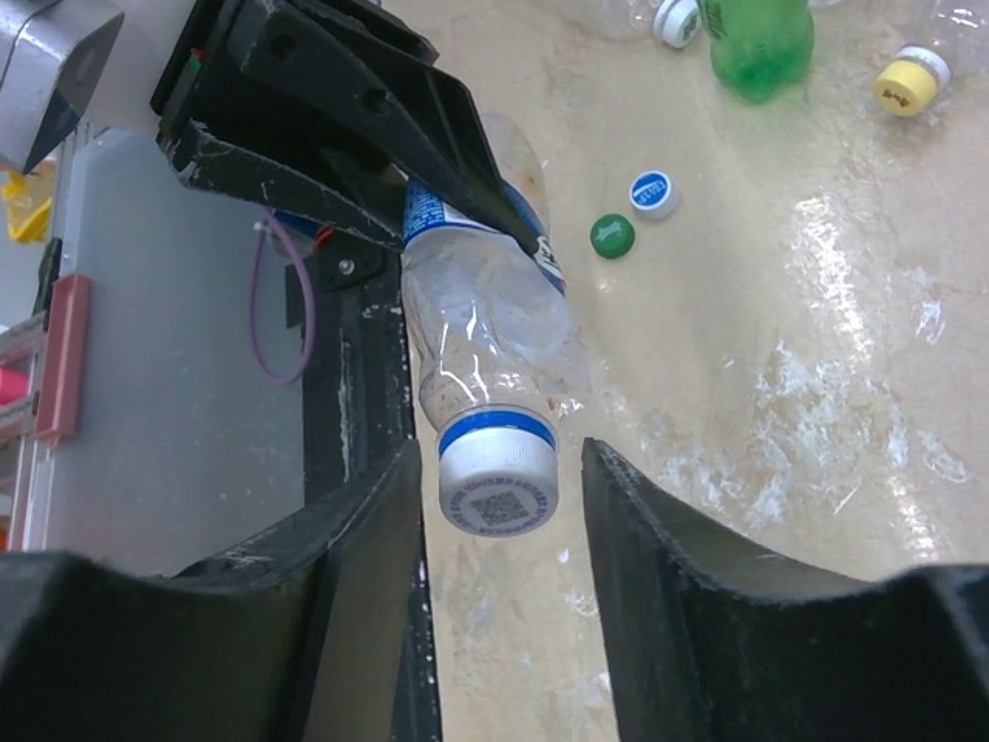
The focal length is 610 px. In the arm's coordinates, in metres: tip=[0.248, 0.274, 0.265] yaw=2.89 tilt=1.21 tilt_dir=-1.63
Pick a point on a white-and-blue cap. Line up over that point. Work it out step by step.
White-and-blue cap: pixel (498, 484)
Spot straight below the gripper: (500, 453)
Offset right in the picture ≈ 0.003 m
Offset up in the picture ≈ -0.008 m
Picture right, in the arm's axes = (cos(yaw), sin(yaw)) = (cos(2.89), sin(2.89)) = (-0.969, 0.249)
Picture up, in the arm's axes = (-sin(yaw), cos(yaw)) = (-0.249, -0.969)
Move = offset right · picture right + offset up · picture up = 0.003 · (-0.969, 0.249) + (-0.008) · (-0.249, -0.969) = (-0.001, 0.008) m
Goal = tip + move = (0.248, 0.274) + (-0.001, 0.008) = (0.247, 0.282) m
Distance to move = √((-0.001)² + 0.008²) = 0.008 m
Lined up before moving (within 0.02 m)? 0.008 < 0.02, so yes
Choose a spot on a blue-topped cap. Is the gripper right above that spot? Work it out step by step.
Blue-topped cap: pixel (652, 192)
Spot straight below the gripper: (500, 453)
Offset right in the picture ≈ -0.007 m (measured parallel to the ground, though from here the point appears right of the landing spot)
Offset up in the picture ≈ 0.212 m
Picture right, in the arm's axes = (cos(yaw), sin(yaw)) = (cos(2.89), sin(2.89)) = (-0.969, 0.249)
Picture up, in the arm's axes = (-sin(yaw), cos(yaw)) = (-0.249, -0.969)
Move = offset right · picture right + offset up · picture up = -0.007 · (-0.969, 0.249) + 0.212 · (-0.249, -0.969) = (-0.046, -0.207) m
Goal = tip + move = (0.248, 0.274) + (-0.046, -0.207) = (0.202, 0.067) m
Distance to move = √((-0.046)² + (-0.207)²) = 0.212 m
Lined up (within 0.02 m)? 0.212 ≥ 0.02, so no
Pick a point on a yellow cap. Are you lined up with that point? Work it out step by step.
Yellow cap: pixel (910, 79)
Spot straight below the gripper: (500, 453)
Offset right in the picture ≈ 0.140 m
Offset up in the picture ≈ 0.219 m
Picture right, in the arm's axes = (cos(yaw), sin(yaw)) = (cos(2.89), sin(2.89)) = (-0.969, 0.249)
Picture up, in the arm's axes = (-sin(yaw), cos(yaw)) = (-0.249, -0.969)
Move = offset right · picture right + offset up · picture up = 0.140 · (-0.969, 0.249) + 0.219 · (-0.249, -0.969) = (-0.190, -0.177) m
Goal = tip + move = (0.248, 0.274) + (-0.190, -0.177) = (0.058, 0.097) m
Distance to move = √((-0.190)² + (-0.177)²) = 0.260 m
Lined up (within 0.02 m)? 0.260 ≥ 0.02, so no
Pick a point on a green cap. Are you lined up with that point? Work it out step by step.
Green cap: pixel (614, 235)
Spot straight below the gripper: (500, 453)
Offset right in the picture ≈ -0.036 m (measured parallel to the ground, though from here the point appears right of the landing spot)
Offset up in the picture ≈ 0.188 m
Picture right, in the arm's axes = (cos(yaw), sin(yaw)) = (cos(2.89), sin(2.89)) = (-0.969, 0.249)
Picture up, in the arm's axes = (-sin(yaw), cos(yaw)) = (-0.249, -0.969)
Move = offset right · picture right + offset up · picture up = -0.036 · (-0.969, 0.249) + 0.188 · (-0.249, -0.969) = (-0.012, -0.191) m
Goal = tip + move = (0.248, 0.274) + (-0.012, -0.191) = (0.236, 0.083) m
Distance to move = √((-0.012)² + (-0.191)²) = 0.191 m
Lined up (within 0.02 m)? 0.191 ≥ 0.02, so no
